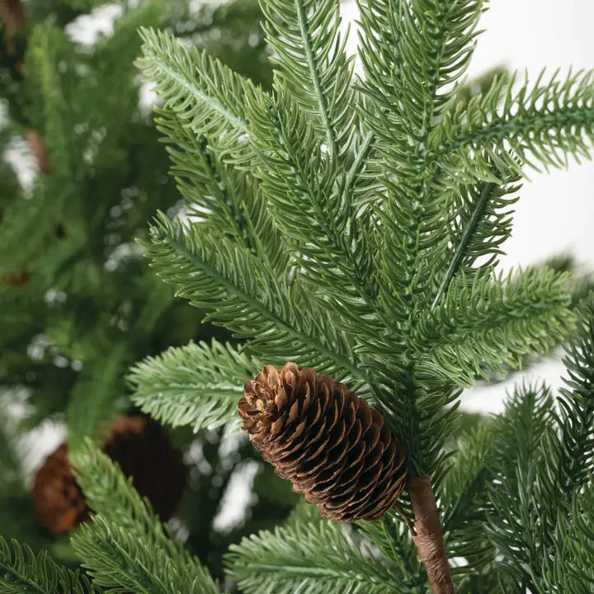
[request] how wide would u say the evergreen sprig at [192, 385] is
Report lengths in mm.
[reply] 31 millimetres
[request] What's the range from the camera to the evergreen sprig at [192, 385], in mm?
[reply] 414 millimetres
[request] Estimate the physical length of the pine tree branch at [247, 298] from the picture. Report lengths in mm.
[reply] 80 millimetres
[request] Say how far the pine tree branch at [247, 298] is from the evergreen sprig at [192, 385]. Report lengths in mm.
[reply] 70 millimetres
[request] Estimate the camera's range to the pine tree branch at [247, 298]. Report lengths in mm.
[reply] 356 millimetres
